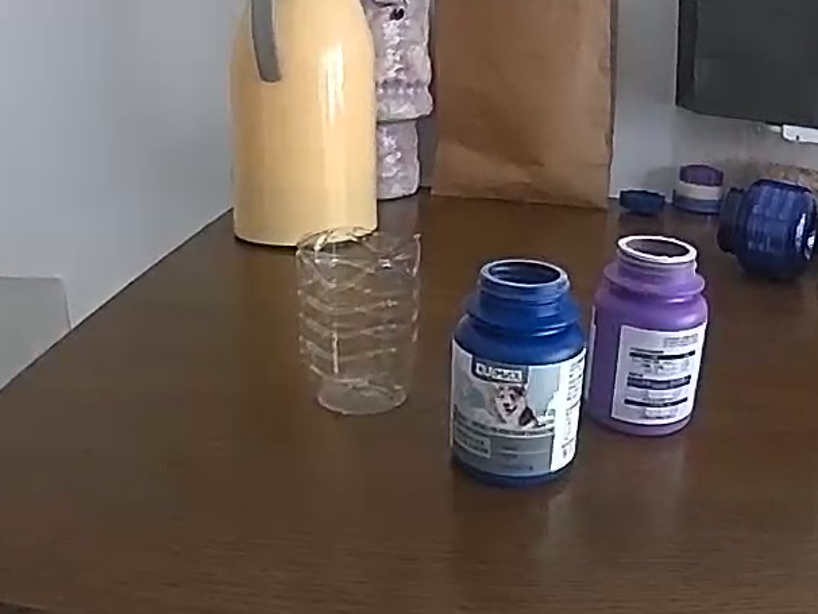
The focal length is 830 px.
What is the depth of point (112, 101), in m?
0.99
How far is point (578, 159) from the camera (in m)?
0.91
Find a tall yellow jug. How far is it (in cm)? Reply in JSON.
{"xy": [301, 97], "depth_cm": 68.0}
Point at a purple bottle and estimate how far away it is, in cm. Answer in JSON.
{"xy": [648, 350], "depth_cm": 42.0}
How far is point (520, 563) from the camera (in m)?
0.35
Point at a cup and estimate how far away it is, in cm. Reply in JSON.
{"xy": [358, 323], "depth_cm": 43.0}
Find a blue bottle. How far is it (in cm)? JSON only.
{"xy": [516, 387], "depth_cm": 37.2}
